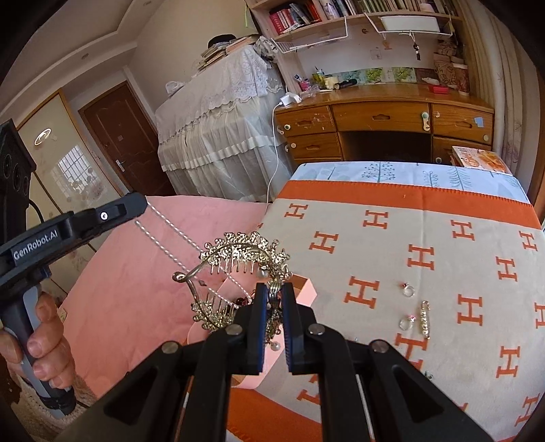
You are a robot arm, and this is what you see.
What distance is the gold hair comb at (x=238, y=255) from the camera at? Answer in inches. About 5.4 inches from the camera.
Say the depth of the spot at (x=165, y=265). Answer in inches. Somewhere near 29.2 inches.
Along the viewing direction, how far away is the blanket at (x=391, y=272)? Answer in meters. The depth is 0.272 meters.
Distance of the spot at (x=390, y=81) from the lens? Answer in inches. Roughly 36.2 inches from the viewpoint.
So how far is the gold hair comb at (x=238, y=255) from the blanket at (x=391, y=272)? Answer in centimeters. Best guess: 24.4 centimeters.
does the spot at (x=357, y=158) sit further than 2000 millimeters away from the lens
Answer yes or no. no
